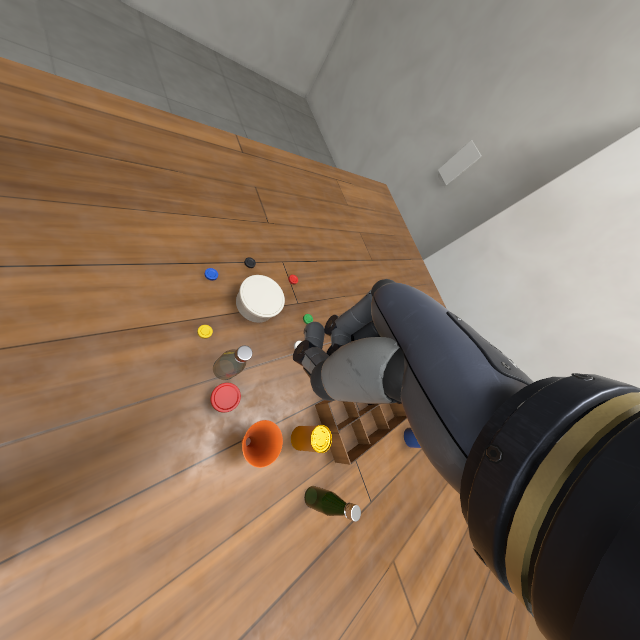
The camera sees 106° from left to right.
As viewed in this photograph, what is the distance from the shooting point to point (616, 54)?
131.6cm

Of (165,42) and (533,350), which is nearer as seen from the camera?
(533,350)

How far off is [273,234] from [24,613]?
811 millimetres

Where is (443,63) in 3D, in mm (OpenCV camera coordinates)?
(990, -2056, 1920)

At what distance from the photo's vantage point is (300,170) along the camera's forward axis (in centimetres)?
95.9

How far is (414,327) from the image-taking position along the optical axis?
0.096 meters

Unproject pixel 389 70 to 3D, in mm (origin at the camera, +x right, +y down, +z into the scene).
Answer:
(652, -2341, 2247)

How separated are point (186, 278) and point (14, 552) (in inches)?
18.59

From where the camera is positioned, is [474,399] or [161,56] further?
[161,56]

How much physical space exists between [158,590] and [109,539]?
109 mm

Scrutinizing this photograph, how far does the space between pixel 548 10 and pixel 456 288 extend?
177.0 cm

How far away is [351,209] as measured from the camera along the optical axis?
107.1cm

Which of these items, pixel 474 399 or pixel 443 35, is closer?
pixel 474 399

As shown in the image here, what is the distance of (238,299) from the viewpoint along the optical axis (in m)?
0.581

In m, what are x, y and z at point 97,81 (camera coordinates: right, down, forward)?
(-1.445, -1.549, 1.555)

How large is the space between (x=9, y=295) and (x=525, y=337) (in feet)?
6.296

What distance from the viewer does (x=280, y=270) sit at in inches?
28.27

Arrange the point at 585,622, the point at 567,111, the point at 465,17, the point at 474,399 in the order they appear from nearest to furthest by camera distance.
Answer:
the point at 585,622 → the point at 474,399 → the point at 567,111 → the point at 465,17

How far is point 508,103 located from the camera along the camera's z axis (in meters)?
1.674

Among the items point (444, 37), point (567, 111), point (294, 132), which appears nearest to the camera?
point (567, 111)

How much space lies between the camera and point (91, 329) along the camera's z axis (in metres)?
0.427

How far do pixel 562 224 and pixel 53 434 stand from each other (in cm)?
188.6

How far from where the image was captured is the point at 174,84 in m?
1.919
